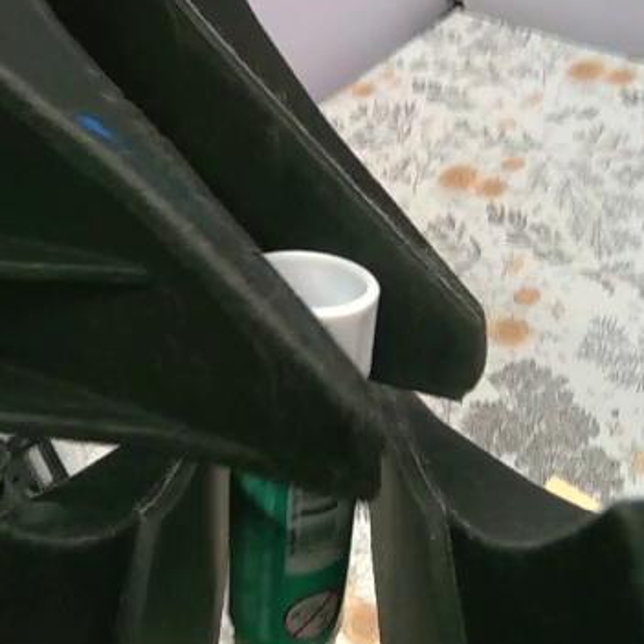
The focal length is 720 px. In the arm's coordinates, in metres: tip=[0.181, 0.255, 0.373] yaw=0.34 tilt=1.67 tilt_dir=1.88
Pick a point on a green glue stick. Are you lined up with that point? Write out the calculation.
Green glue stick: pixel (290, 531)
Spot straight below the gripper: (302, 376)
Gap right in the image ≈ 0.006 m
Gap up in the image ≈ -0.045 m
Image right, in the arm's axes = (cos(yaw), sin(yaw)) = (cos(0.34), sin(0.34)) = (0.943, 0.333)
Image up, in the arm's axes = (-sin(yaw), cos(yaw)) = (-0.333, 0.943)
Move = gap right × image right + gap up × image up = 0.006 × (0.943, 0.333) + (-0.045) × (-0.333, 0.943) = (0.021, -0.040) m
New position = tip + move = (0.181, 0.255) + (0.021, -0.040) = (0.202, 0.215) m
Length of the move = √(0.021² + (-0.040)²) = 0.045 m
Lined up (within 0.02 m)? 0.045 ≥ 0.02, so no
